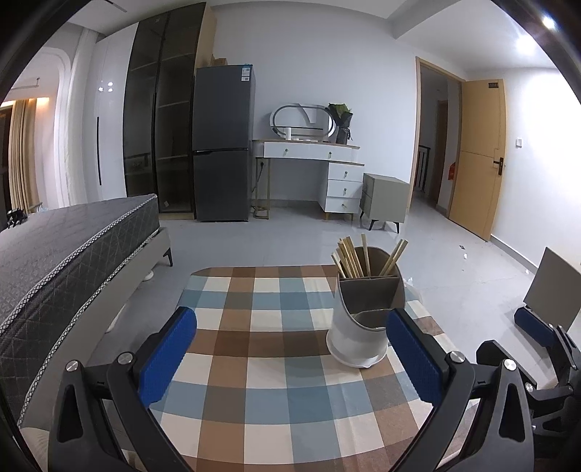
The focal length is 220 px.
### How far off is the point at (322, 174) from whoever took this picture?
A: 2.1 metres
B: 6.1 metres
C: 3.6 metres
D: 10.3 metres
A

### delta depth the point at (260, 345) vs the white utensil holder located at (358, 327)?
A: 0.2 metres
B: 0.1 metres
B

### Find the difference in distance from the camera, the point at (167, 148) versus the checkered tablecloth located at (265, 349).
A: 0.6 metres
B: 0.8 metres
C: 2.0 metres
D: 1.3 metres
D

